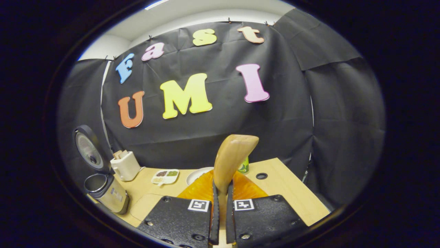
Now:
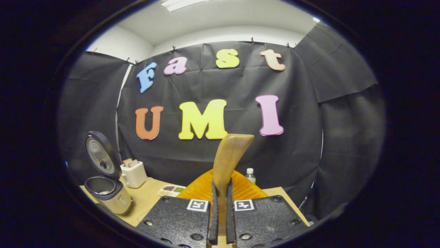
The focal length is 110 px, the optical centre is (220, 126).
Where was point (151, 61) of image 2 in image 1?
[129, 53]
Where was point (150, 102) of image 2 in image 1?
[131, 90]
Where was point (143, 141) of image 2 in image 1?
[129, 130]
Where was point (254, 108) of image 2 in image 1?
[236, 77]
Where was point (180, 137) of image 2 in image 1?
[164, 117]
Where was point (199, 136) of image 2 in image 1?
[183, 112]
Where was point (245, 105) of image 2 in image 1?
[226, 75]
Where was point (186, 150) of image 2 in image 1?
[173, 130]
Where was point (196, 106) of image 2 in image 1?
[177, 84]
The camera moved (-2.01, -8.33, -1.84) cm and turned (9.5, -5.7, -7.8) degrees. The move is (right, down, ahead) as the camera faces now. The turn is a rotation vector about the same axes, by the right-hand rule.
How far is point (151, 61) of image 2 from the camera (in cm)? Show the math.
In image 1: (129, 53)
Lens distortion: too large to triangulate
Depth by eye ≈ 78.9 cm
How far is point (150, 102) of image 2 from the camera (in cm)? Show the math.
In image 1: (131, 90)
Lens distortion: too large to triangulate
Depth by eye ≈ 76.4 cm
